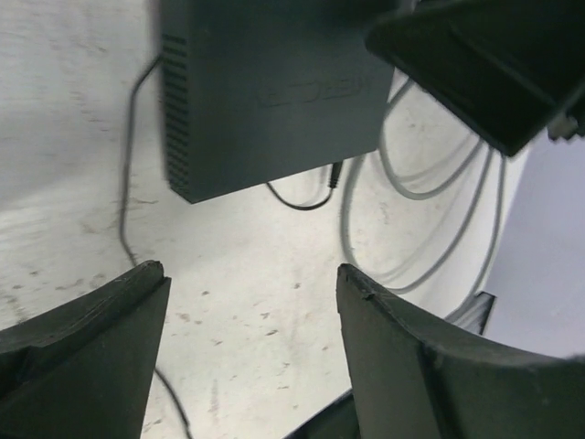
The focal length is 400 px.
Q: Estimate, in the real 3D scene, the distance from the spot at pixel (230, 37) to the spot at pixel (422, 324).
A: About 14.4 cm.
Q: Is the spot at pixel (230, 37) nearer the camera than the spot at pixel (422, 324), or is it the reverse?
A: The spot at pixel (422, 324) is closest.
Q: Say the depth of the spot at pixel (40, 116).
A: Its depth is about 16.1 cm.
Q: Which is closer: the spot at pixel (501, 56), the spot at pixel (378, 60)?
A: The spot at pixel (501, 56) is closer.
